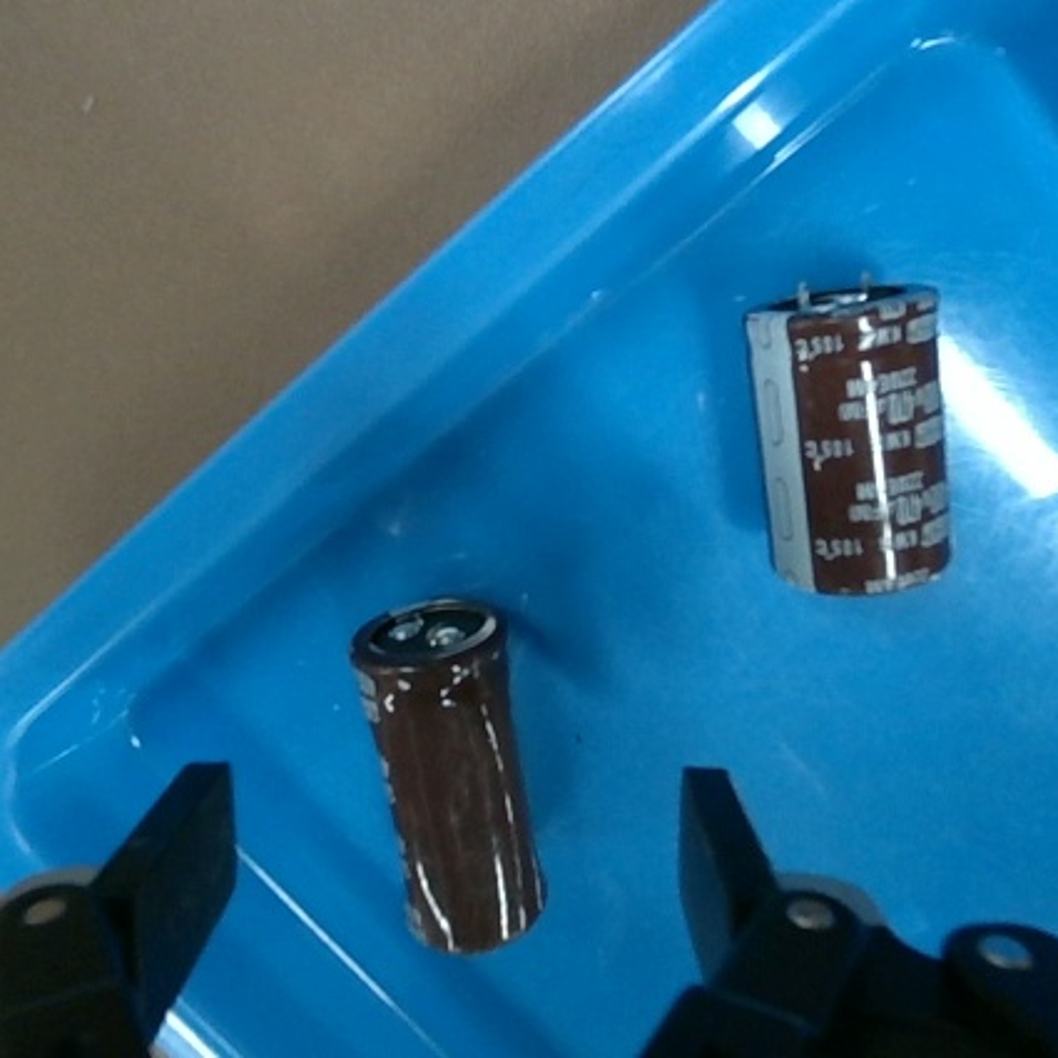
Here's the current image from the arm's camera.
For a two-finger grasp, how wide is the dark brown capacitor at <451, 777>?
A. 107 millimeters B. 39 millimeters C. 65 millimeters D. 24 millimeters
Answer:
D. 24 millimeters
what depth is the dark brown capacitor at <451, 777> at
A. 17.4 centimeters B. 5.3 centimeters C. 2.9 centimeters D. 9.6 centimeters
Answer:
A. 17.4 centimeters
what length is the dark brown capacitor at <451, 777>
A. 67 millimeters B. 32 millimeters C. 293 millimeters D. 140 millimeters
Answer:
A. 67 millimeters
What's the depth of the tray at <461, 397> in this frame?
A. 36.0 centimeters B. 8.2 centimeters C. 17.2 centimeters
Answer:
C. 17.2 centimeters
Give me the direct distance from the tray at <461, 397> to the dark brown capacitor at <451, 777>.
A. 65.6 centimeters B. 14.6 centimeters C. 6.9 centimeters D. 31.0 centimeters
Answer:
C. 6.9 centimeters
